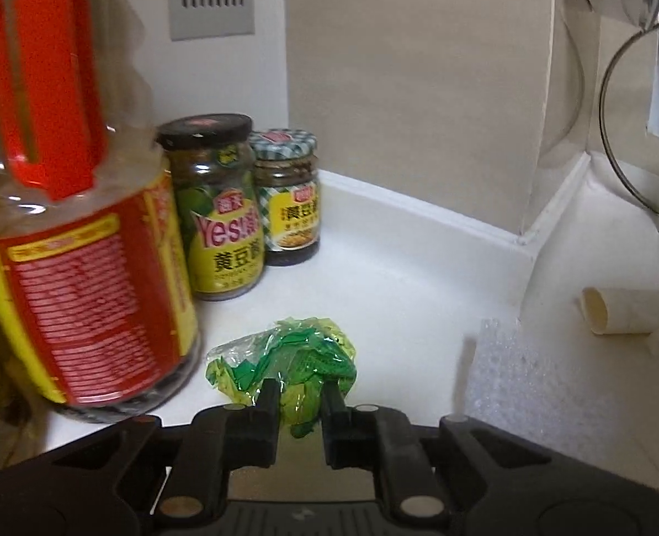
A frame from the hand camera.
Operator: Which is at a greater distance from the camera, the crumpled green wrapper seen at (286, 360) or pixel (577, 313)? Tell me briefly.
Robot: Pixel (577, 313), I'd say.
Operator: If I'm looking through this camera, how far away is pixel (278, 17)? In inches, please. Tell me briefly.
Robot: About 12.5 inches.
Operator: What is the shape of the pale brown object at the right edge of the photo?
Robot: It is shaped like a hollow cylinder, or tube.
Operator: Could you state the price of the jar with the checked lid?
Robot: The price of that jar cannot be determined from the photo.
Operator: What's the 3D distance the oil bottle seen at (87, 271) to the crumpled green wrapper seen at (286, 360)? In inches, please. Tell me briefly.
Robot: My estimate is 3.5 inches.
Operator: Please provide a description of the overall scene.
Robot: The photo shows the corner of a white countertop, with a large clear bottle and two labelled jars standing on the left. A crumpled green plastic item lies near the black gripper jaws in the foreground. Bubble wrap and a pale brown tube rest on the right.
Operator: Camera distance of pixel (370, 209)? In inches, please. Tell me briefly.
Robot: I'd estimate 13.1 inches.
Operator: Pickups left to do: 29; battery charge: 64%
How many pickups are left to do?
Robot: There are 29 pickups left to do.
